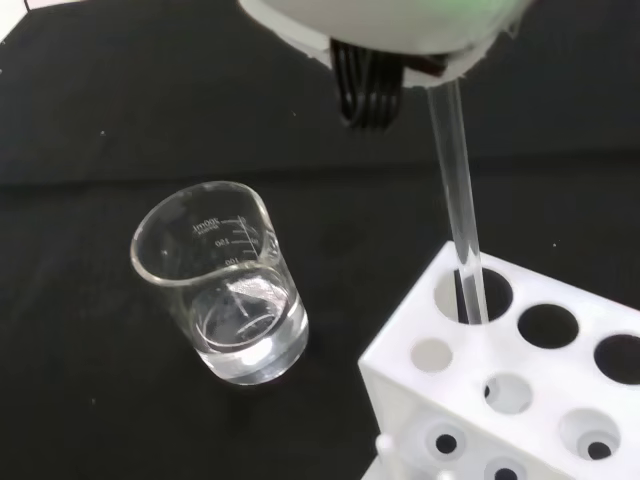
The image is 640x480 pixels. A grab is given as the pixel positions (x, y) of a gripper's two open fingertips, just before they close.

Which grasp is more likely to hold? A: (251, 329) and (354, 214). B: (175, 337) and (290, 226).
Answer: B

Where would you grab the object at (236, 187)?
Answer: [[135, 310], [295, 227]]

